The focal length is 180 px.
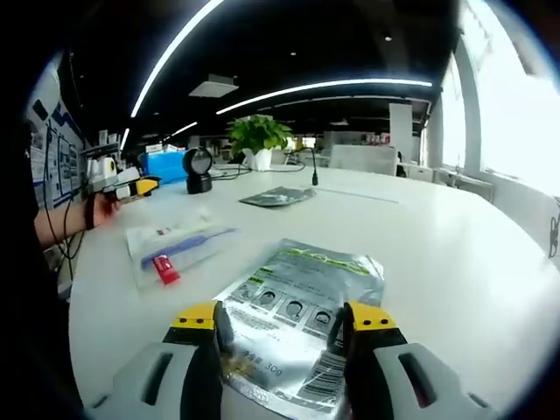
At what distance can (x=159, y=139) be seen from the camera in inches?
192.50

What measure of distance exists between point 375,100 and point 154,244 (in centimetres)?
567.3

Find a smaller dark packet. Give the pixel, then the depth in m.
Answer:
(278, 197), 0.404 m

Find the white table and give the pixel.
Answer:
(455, 254)

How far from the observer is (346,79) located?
312.5cm

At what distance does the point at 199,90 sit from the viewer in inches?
122.78

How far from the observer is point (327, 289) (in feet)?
0.443

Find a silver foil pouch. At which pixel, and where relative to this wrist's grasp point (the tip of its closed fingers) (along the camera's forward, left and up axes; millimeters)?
(297, 302), offset (-4, 7, -7)

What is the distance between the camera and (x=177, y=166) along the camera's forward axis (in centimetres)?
72.3

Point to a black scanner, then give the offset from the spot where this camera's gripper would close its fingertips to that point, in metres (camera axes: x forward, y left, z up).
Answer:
(199,169), offset (0.356, 0.280, 0.193)

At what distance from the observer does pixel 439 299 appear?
113mm

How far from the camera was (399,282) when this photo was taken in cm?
14.5

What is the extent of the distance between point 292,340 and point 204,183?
0.507 metres

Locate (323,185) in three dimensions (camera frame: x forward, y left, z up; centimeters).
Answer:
(54.3, -9.6, 9.0)

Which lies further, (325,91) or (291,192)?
(325,91)

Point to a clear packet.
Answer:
[176, 245]

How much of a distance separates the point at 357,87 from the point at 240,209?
15.922 feet

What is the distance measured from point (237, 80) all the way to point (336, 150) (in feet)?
12.133

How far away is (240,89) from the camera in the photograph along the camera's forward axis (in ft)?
12.220

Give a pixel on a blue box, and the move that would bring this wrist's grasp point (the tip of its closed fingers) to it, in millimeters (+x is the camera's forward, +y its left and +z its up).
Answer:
[166,164], offset (544, 567, 285)

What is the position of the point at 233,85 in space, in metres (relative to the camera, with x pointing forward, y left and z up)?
(3.225, 1.285, 2.910)

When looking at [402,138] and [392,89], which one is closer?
[392,89]
